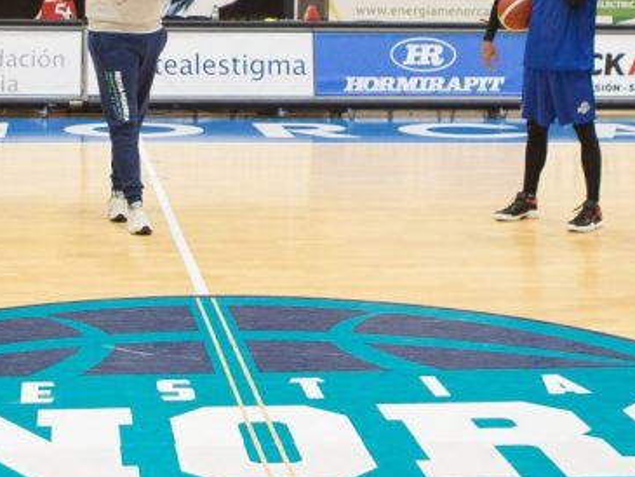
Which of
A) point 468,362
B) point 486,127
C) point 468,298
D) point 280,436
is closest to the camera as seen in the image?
point 280,436

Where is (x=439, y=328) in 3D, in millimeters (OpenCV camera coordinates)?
(496, 365, 6949)

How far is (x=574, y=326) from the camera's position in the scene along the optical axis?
7.04 meters

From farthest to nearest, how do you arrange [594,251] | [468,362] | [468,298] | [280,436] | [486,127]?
[486,127]
[594,251]
[468,298]
[468,362]
[280,436]

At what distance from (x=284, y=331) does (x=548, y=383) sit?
126 centimetres

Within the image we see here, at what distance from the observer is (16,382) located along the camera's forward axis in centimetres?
589

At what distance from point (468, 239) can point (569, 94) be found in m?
1.04

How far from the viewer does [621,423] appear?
545 cm

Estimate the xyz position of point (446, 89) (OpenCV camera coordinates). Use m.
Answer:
(1.28, -1.48, 16.84)

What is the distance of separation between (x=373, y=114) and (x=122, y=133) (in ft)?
26.2

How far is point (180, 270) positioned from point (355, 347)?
1870 mm

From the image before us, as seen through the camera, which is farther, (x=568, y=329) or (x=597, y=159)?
(x=597, y=159)

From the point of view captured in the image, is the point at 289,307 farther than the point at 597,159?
No

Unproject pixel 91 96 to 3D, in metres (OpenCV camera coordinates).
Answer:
(-2.20, -1.38, 16.34)

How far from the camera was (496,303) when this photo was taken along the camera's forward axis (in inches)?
296

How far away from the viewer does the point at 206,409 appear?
5.53m

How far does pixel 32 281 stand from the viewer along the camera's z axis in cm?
790

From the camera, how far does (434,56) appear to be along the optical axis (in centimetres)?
1686

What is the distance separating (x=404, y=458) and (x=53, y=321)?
2.39 metres

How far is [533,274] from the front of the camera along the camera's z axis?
8.30 m

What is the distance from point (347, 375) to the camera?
19.9ft

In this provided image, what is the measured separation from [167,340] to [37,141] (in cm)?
777

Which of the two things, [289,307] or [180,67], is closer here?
[289,307]
